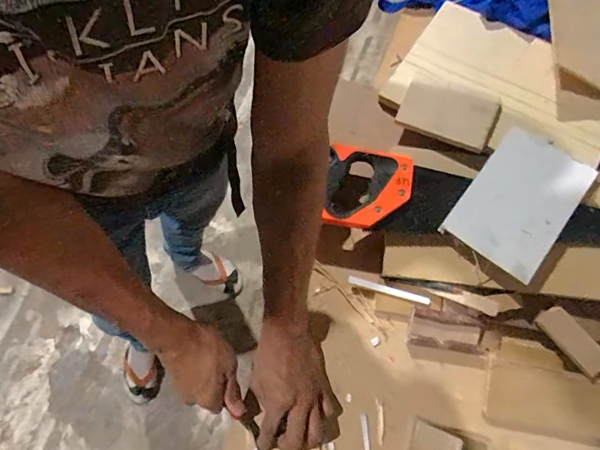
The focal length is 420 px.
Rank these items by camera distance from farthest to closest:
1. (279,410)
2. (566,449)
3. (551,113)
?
1. (551,113)
2. (566,449)
3. (279,410)

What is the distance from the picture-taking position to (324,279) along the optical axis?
562mm

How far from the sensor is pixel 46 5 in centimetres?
20.2

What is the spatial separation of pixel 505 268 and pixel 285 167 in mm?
318

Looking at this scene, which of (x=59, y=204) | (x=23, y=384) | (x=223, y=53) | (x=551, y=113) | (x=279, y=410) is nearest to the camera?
(x=223, y=53)

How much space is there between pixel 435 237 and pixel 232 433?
34.7 cm

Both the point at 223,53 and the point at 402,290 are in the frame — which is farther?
the point at 402,290

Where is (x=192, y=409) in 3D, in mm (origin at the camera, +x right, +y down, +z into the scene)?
(-302, 520, 1190)

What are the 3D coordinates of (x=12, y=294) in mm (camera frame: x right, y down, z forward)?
(-837, 203, 1235)

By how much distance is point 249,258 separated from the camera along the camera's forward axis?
134.8 centimetres

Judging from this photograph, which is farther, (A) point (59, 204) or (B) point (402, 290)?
(B) point (402, 290)

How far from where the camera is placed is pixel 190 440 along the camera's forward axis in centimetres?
115.4

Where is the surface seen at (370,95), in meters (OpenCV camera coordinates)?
(0.107, -0.194, 0.630)

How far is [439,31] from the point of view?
0.66 meters

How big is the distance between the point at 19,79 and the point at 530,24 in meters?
0.66

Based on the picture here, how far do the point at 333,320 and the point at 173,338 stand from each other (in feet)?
0.66

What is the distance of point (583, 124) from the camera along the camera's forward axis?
1.890 ft

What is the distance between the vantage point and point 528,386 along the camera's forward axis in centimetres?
50.7

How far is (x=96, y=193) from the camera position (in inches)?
15.82

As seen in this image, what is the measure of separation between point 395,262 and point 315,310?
0.12m

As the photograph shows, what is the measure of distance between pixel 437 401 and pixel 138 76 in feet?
1.58

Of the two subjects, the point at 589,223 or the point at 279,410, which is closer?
the point at 279,410

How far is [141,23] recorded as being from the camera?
9.45 inches
